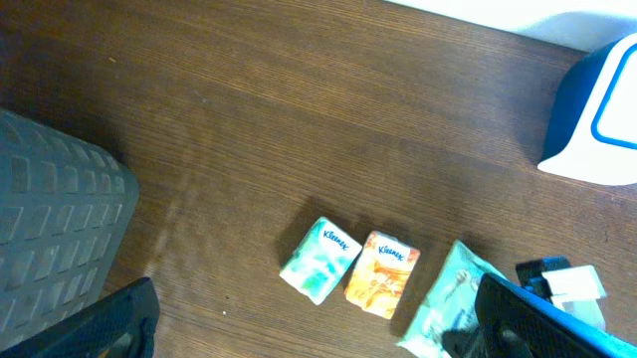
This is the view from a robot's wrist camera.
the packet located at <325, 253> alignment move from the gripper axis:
0.7 cm to the right, 13.9 cm down
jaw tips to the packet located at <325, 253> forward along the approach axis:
19.2 cm
